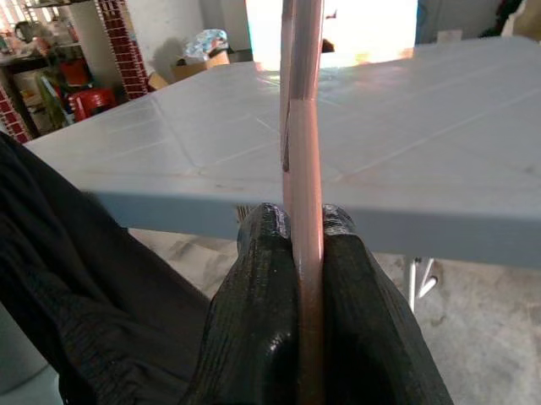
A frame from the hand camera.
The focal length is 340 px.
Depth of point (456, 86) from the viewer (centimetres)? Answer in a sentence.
The range from the camera to point (456, 86) is 47.0 centimetres.
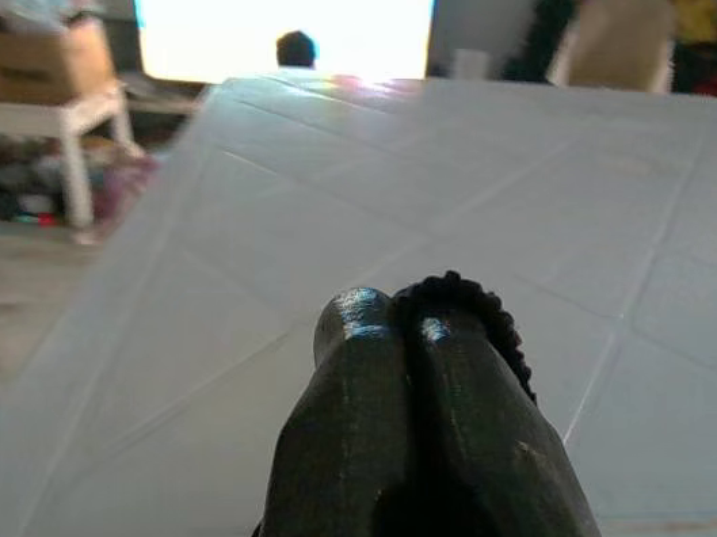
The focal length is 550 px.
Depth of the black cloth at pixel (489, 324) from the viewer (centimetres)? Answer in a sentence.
The range from the camera to the black cloth at pixel (489, 324) is 8.7 centimetres.
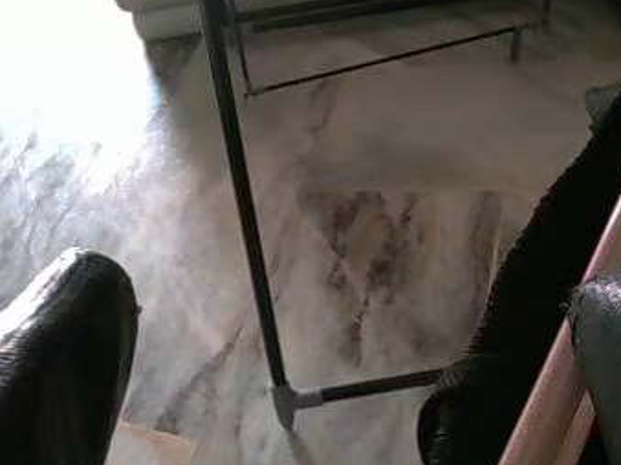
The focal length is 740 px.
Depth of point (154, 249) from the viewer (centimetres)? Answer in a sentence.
The range from the camera to point (154, 249) is 104.7 centimetres.
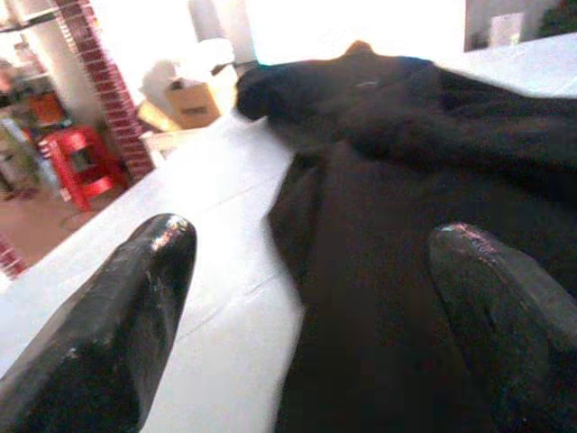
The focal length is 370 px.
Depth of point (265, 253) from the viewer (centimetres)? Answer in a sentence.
The range from the camera to point (265, 253) is 22.5 centimetres.
